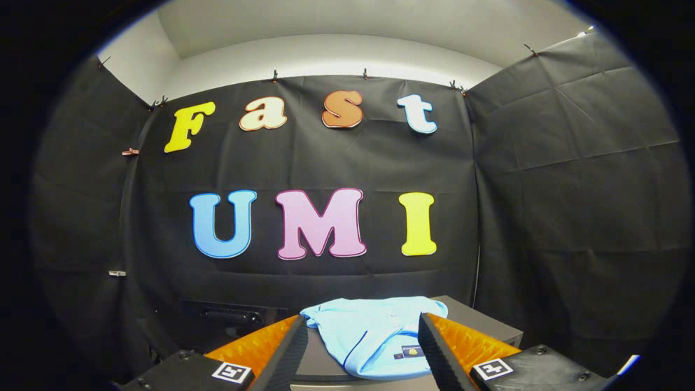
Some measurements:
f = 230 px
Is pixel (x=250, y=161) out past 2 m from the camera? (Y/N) N
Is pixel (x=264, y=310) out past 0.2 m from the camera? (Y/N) Y
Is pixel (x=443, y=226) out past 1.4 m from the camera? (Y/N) N
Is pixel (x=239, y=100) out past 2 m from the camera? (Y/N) N
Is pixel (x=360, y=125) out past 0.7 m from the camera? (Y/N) Y
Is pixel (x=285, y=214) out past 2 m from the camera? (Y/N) N
